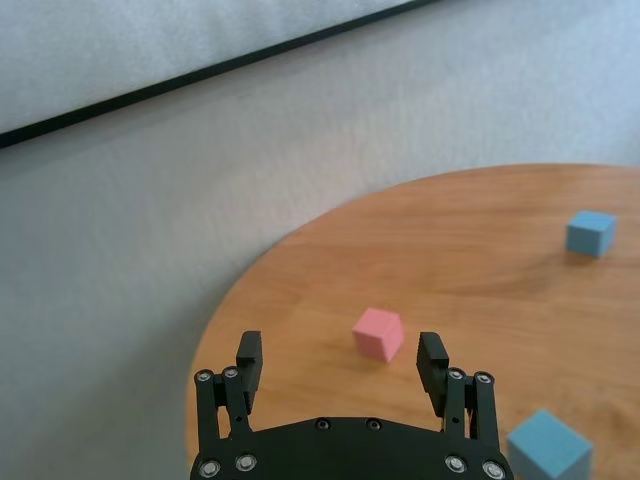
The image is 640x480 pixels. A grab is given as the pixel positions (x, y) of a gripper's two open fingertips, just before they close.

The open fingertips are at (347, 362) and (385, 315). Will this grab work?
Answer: Yes

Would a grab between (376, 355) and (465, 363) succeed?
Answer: No

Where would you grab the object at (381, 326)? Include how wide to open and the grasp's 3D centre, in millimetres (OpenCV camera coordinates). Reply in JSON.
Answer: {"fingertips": [[346, 330], [421, 350]], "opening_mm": 74, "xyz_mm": [58, 85, 346]}

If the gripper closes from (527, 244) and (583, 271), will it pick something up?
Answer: No

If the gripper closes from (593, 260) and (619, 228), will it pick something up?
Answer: Yes

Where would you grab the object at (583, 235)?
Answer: [[559, 230], [628, 252]]

